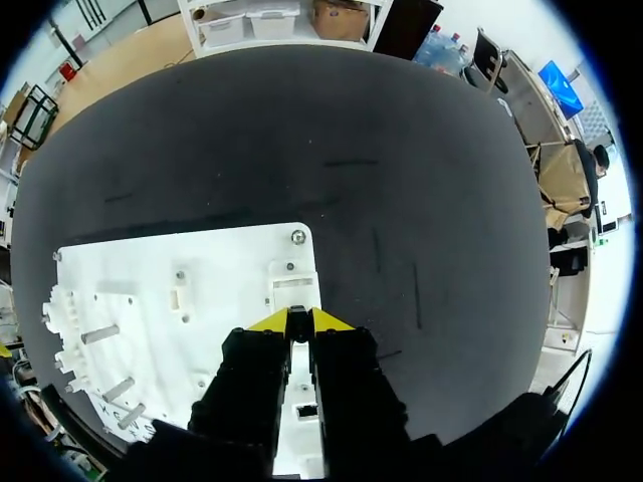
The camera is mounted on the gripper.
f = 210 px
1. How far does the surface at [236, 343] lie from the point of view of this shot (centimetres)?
7.1
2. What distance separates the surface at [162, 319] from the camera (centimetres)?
12.0
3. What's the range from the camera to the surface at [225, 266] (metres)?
0.132
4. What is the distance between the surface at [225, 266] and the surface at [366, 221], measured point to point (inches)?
4.1
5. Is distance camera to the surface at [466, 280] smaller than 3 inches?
No.
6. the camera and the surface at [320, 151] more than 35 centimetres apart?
No.
